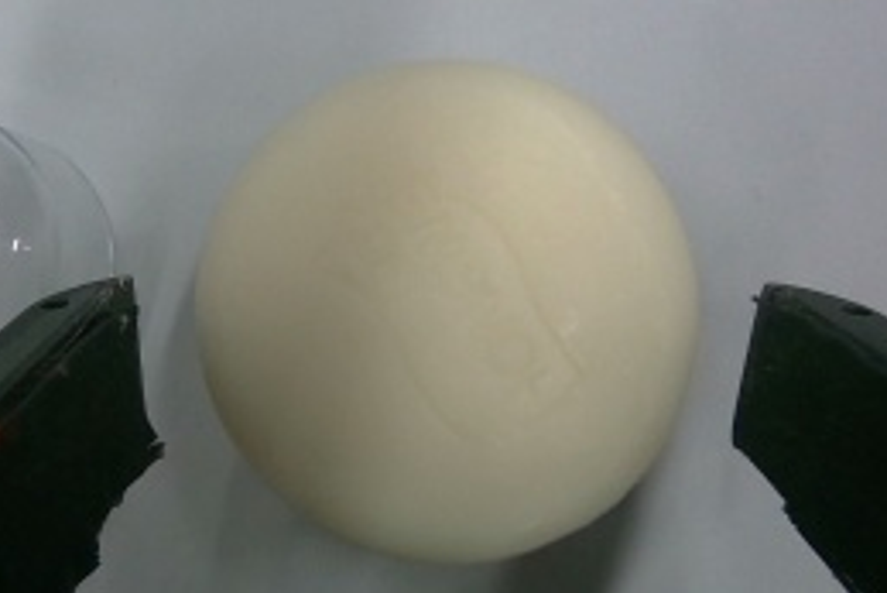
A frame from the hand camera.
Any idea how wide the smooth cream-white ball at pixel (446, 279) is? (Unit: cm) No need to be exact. 6 cm.
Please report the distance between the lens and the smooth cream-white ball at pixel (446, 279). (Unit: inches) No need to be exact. 4 in.
